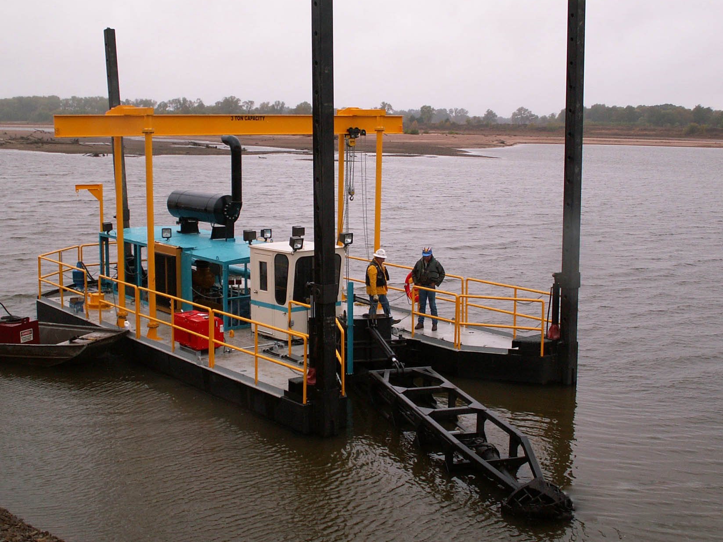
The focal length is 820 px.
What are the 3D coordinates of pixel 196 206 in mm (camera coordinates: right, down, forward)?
(-3194, -1262, 15867)

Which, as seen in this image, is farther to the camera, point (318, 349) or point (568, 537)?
point (318, 349)

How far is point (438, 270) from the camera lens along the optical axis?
1477 centimetres

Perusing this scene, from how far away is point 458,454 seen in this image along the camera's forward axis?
34.2 feet

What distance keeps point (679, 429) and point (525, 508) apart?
4.68m

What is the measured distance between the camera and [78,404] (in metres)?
13.2

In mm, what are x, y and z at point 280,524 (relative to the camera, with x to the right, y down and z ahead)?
(-934, 2919, 9430)

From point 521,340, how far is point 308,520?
226 inches

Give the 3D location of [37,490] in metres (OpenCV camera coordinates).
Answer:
(-4.02, 2.72, 10.19)

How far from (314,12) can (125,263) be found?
806cm

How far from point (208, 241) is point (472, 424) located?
6.29 meters

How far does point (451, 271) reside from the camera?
26101 millimetres

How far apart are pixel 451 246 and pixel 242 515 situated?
74.5 ft

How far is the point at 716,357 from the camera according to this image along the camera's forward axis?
16955 mm

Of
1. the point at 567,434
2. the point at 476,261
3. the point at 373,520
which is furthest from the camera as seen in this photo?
the point at 476,261

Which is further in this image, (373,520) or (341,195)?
(341,195)

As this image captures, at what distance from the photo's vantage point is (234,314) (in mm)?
14287

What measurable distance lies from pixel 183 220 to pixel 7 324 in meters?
3.76

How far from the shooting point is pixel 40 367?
15002 mm

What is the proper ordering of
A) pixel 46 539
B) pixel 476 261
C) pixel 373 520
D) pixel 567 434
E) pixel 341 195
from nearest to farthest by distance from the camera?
1. pixel 46 539
2. pixel 373 520
3. pixel 567 434
4. pixel 341 195
5. pixel 476 261

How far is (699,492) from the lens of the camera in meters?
10.5

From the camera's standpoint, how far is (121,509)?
9.68 metres

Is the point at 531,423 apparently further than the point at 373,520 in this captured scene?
Yes
